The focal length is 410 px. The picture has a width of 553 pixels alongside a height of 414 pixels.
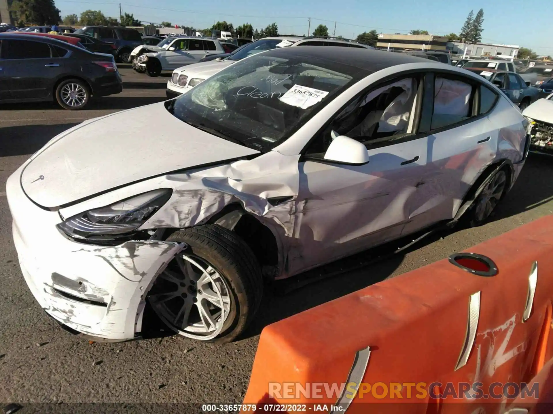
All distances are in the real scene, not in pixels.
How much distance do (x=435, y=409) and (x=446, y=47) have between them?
6996 cm

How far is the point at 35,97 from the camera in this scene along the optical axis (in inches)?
345

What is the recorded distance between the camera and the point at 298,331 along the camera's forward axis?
1.45 metres

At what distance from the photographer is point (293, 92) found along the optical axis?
2980mm

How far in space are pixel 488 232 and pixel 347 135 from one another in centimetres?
238

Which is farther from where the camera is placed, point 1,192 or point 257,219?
point 1,192

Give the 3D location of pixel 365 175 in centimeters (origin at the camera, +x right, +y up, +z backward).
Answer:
(60, 21, -279)

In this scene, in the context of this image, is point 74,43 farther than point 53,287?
Yes

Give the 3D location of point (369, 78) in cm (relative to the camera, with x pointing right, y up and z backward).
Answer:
(66, 91, -292)

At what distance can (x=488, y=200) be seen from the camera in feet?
14.0

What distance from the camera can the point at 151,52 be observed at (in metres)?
18.6

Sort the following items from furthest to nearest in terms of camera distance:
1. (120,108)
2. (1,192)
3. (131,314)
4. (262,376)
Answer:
(120,108) → (1,192) → (131,314) → (262,376)

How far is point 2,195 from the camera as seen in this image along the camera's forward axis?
173 inches

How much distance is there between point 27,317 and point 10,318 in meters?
0.09

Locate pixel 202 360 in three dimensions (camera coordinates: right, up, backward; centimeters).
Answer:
(-43, -90, -240)

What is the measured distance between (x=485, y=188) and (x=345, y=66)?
6.37 feet

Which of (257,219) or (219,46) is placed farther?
(219,46)

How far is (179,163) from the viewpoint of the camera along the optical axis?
7.76ft

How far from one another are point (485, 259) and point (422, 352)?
2.19 ft

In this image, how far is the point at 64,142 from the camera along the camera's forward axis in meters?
2.88

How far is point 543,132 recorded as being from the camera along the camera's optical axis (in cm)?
693

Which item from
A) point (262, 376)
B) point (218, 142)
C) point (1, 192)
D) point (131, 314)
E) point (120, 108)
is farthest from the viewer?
point (120, 108)

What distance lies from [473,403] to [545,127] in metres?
6.57
